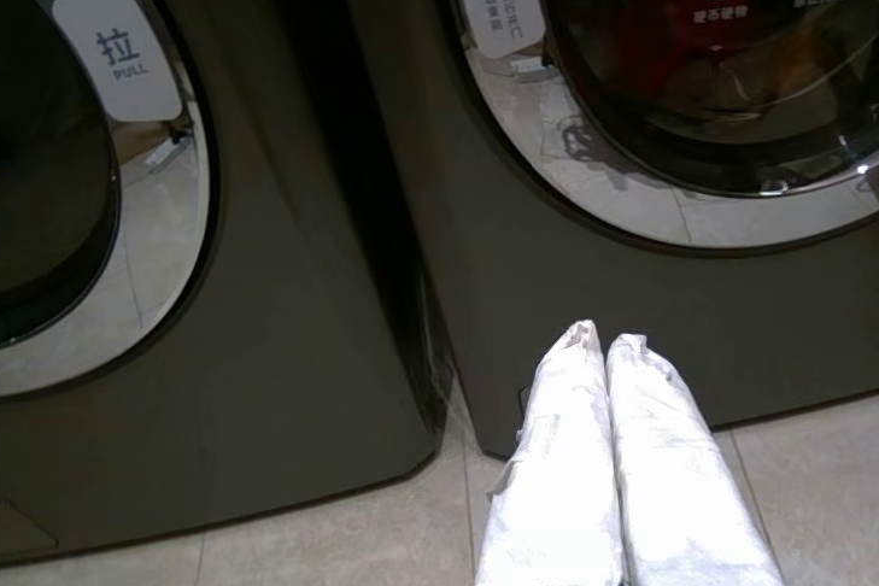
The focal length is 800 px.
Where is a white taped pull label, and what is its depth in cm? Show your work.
Position in the image: (100, 16)
Opposite edges: (88, 72), (155, 34)
Size in pixels = √((155 - 88)² + (72 - 34)²) = 77 px
Real size ≈ 5.7 cm
Depth = focal length × real size / size in pixels = 800 × 5.7 / 77 = 59.2 cm
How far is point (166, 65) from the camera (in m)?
0.578
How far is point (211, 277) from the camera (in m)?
0.726
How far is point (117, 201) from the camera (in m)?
0.646
